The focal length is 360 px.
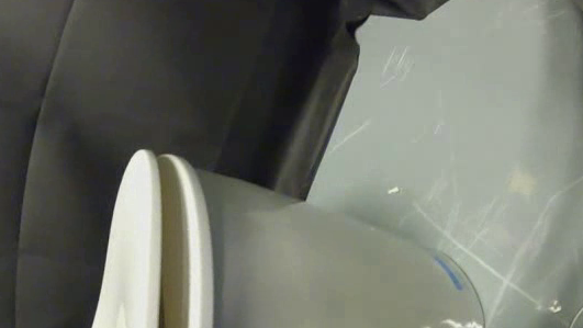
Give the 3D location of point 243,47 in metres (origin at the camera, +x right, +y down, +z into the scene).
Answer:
(-0.080, -0.281, 0.712)

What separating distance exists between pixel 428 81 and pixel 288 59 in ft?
1.085

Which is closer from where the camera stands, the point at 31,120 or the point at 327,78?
the point at 31,120

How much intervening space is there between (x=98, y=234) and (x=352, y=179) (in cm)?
50.4

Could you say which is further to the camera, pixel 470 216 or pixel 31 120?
pixel 31 120

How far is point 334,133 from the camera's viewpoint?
690 millimetres

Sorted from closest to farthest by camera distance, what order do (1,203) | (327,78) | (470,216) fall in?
(470,216)
(1,203)
(327,78)

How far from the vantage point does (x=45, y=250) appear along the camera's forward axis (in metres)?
0.582

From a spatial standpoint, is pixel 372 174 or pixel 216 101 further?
pixel 216 101

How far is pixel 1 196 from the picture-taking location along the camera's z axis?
526 mm

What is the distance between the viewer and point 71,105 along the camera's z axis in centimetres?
57.4

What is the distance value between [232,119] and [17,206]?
1.555ft

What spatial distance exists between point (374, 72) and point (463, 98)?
222mm

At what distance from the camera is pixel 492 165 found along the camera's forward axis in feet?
1.279

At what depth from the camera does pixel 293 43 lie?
76.4 centimetres

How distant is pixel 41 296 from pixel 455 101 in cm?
88.6

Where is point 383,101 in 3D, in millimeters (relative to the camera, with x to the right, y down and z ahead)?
(161, -131, 608)

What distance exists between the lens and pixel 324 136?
2.321ft

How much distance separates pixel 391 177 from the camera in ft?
1.737

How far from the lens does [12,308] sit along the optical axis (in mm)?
551

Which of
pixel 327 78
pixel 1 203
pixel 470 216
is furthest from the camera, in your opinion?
pixel 327 78

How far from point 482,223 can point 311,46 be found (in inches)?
22.69

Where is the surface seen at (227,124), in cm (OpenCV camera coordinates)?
(-12.4, -9.5, 72.8)
